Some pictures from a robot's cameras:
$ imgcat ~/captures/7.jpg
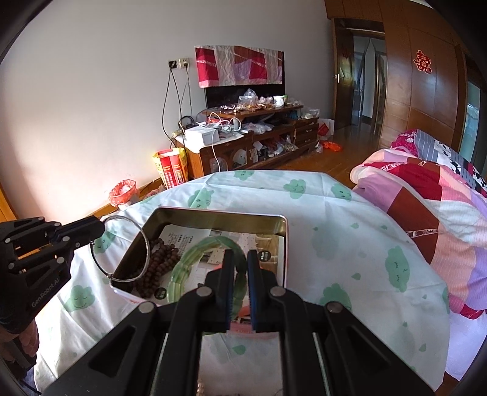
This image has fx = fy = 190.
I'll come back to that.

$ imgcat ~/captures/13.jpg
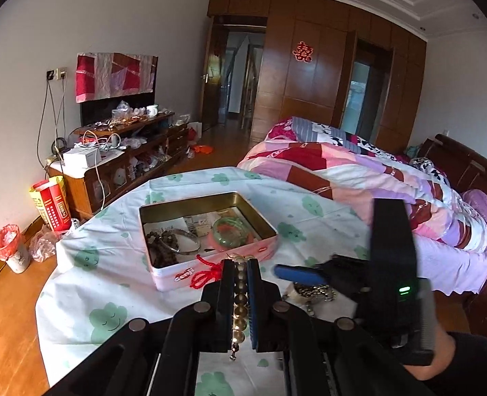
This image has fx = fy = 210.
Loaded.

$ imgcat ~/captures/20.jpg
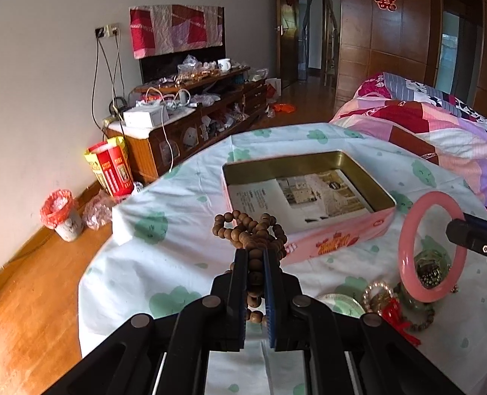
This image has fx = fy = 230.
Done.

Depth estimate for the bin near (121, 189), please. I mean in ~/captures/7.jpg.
I'd say 121.3 cm.
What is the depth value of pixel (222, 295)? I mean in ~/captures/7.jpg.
7.5 cm.
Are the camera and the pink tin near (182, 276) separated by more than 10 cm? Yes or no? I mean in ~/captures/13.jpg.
Yes
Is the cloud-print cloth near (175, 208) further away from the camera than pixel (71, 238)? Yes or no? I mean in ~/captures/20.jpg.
No
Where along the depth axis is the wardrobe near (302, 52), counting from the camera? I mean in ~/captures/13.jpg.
Maybe 243.3 cm.
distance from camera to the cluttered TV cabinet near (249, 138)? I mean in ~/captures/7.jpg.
Somewhere near 132.2 cm.
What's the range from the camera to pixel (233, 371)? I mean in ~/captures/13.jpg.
It's about 16.5 cm away.
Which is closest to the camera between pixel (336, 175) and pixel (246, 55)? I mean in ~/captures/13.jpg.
Closer: pixel (336, 175)
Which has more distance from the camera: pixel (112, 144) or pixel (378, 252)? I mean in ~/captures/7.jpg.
Pixel (112, 144) is more distant.
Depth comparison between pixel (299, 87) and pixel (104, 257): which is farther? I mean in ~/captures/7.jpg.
It would be pixel (299, 87).
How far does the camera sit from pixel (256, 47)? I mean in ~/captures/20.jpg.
Roughly 231.3 cm from the viewpoint.
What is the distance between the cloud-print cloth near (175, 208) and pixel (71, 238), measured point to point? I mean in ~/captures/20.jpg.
114.8 cm or so.
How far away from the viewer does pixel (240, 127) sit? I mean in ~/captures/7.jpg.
Looks like 121.5 cm.
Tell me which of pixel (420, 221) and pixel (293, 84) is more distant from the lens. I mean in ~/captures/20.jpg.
It's pixel (293, 84).
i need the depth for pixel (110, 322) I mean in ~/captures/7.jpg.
16.3 cm from the camera.
